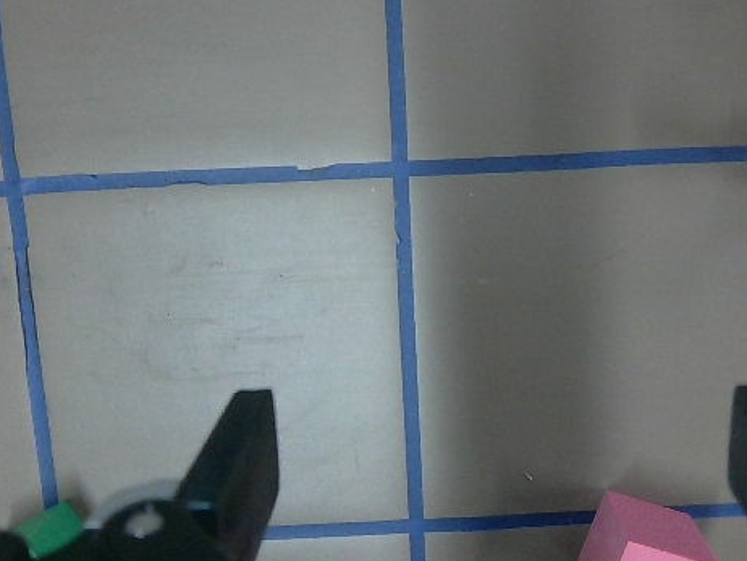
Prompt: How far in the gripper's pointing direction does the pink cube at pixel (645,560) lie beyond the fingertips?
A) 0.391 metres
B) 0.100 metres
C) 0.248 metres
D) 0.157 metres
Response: C

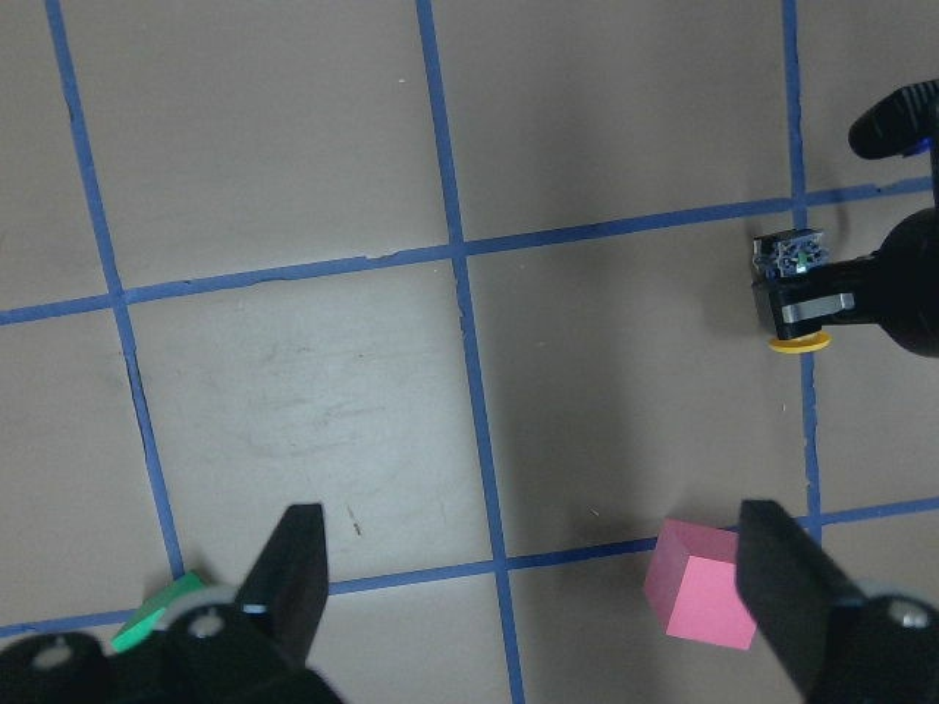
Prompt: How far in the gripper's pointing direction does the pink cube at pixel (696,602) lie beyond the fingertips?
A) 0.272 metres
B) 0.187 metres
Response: A

